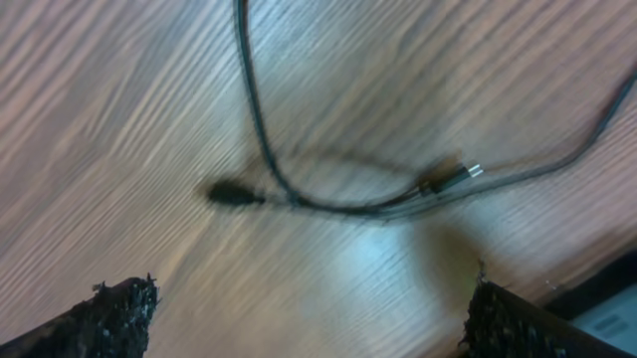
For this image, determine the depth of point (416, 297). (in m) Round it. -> 0.23 m
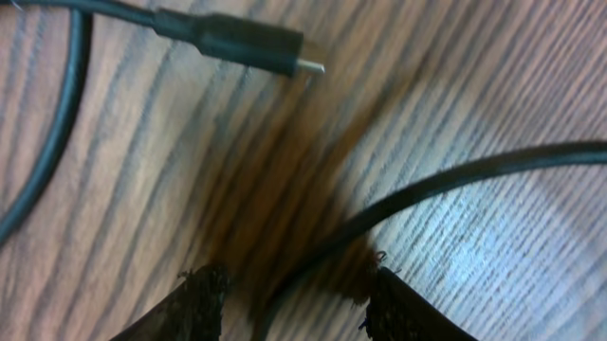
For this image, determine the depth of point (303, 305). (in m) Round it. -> 0.10 m
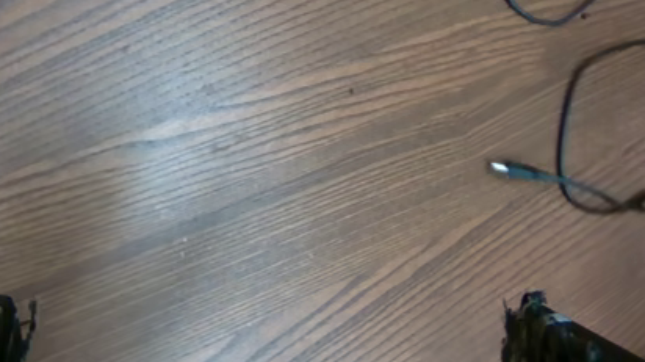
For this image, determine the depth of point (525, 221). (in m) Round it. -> 0.47 m
